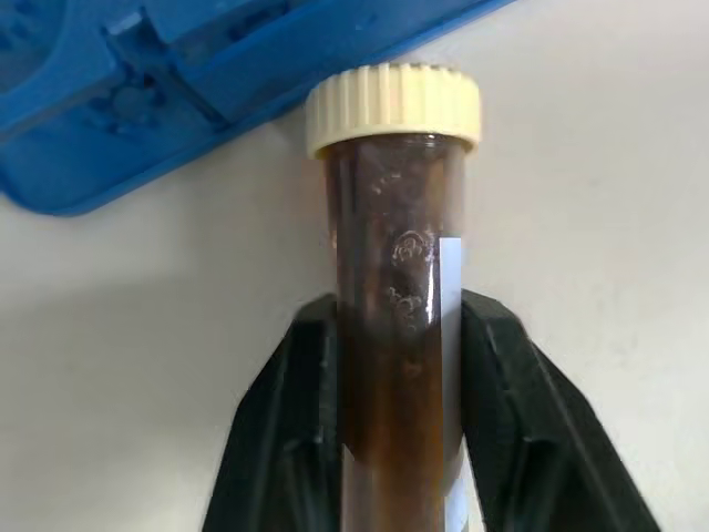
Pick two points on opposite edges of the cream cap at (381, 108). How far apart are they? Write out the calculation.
Physical size ≈ 3.2 cm
Edge pixels: (307, 112), (479, 103)
Size in the image = sqrt((479 - 307)^2 + (112 - 103)^2) = 172 px
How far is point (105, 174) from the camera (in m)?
0.106
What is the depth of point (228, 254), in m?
0.109
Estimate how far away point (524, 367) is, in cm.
6.7
